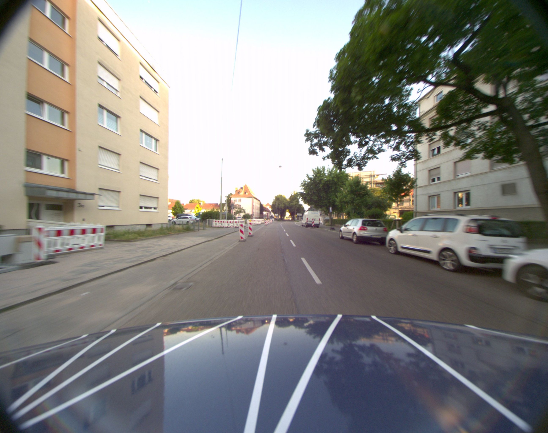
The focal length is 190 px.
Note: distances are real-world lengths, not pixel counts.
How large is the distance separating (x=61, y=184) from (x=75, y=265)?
24.5ft

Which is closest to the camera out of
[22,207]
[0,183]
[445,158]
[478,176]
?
[0,183]

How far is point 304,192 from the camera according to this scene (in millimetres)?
35495

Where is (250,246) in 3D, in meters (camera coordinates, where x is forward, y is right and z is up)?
(11.59, -1.50, -1.66)

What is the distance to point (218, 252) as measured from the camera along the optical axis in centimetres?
943

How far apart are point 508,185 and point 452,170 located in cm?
520

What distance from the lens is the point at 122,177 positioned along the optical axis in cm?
1440

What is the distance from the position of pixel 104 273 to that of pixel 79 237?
12.4 feet

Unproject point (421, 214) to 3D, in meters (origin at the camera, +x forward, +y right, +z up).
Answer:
(23.54, 17.91, 0.46)

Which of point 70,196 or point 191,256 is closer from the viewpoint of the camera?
point 191,256

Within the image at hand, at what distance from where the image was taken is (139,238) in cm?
1276

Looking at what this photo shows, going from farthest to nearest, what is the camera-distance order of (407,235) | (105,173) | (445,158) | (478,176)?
(445,158)
(478,176)
(105,173)
(407,235)

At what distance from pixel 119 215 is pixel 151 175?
504 cm

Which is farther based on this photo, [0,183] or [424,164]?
[424,164]

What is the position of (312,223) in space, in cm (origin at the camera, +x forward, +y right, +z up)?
(2695, 526, -64)

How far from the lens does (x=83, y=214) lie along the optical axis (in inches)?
460

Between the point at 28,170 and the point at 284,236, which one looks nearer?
the point at 28,170

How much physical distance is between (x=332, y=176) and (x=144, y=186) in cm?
2959

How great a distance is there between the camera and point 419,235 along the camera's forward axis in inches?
253

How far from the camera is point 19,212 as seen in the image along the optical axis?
8.91 metres

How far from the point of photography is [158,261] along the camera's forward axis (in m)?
7.32

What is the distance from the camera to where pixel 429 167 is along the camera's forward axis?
22362 millimetres

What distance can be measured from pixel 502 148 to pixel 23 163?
24.2 metres
